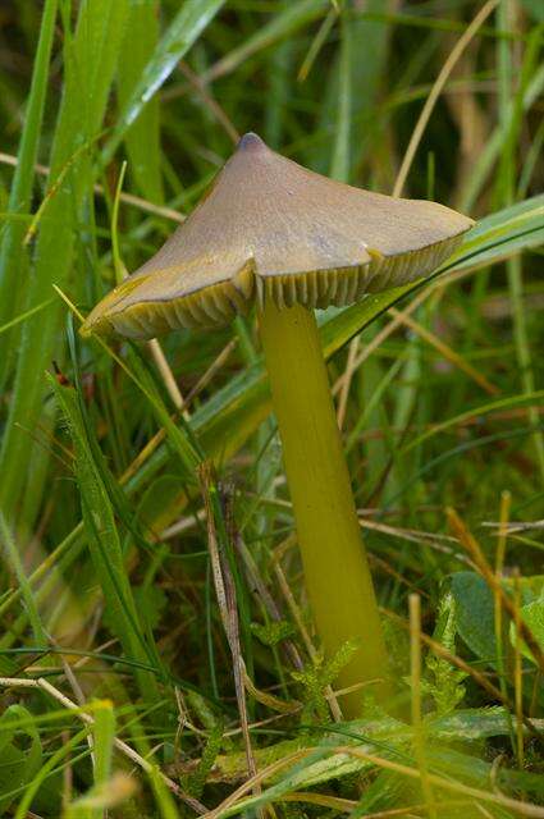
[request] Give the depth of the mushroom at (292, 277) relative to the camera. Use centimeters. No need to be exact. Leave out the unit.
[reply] 18
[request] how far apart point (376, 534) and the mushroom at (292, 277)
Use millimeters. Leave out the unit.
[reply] 72
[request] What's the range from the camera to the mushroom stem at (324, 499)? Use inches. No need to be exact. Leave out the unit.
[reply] 8
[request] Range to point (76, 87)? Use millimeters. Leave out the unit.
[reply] 229
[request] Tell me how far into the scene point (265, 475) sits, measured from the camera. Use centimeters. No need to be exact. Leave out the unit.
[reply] 25
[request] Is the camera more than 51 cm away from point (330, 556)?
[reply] No
